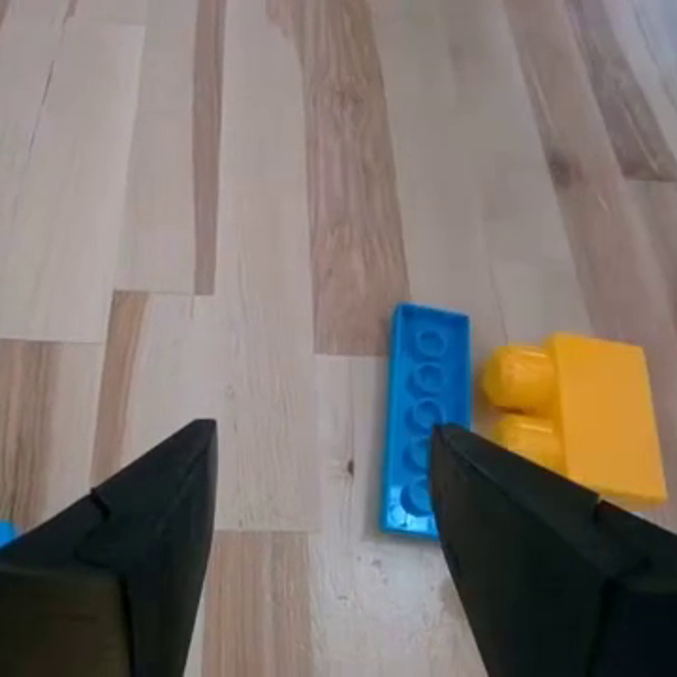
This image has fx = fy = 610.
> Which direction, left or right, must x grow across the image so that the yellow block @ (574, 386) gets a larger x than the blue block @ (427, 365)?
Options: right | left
right
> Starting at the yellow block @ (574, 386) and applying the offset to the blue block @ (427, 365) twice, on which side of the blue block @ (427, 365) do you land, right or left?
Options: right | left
left
